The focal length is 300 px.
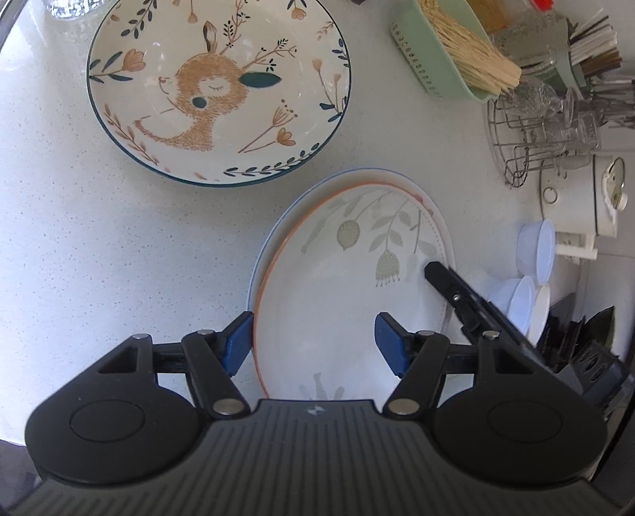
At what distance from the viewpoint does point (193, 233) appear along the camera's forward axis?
18.1cm

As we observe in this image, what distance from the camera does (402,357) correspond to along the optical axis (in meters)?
0.104

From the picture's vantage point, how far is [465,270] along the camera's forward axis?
33.5 cm

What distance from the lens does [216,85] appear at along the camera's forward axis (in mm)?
170

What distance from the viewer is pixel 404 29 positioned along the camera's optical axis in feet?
0.722

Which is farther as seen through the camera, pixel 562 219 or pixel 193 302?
pixel 562 219

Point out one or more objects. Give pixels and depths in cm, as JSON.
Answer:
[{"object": "red flower", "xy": [418, 198], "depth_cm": 22.1}, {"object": "larger deer-pattern plate", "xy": [218, 87], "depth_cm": 17.1}]

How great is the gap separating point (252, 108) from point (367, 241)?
0.424 feet

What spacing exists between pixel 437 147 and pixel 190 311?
283 millimetres

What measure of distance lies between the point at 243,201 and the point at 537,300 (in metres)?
0.553

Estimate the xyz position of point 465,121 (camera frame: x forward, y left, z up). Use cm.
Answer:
(31.8, -18.7, 16.2)

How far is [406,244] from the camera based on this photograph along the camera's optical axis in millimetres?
239

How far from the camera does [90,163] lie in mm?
141

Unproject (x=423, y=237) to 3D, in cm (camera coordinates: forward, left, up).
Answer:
(23.9, -8.9, 1.0)

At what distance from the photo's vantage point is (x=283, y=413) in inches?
2.24

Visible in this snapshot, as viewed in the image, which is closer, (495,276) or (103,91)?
(103,91)

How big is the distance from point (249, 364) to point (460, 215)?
10.81 inches

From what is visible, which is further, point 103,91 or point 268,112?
point 268,112
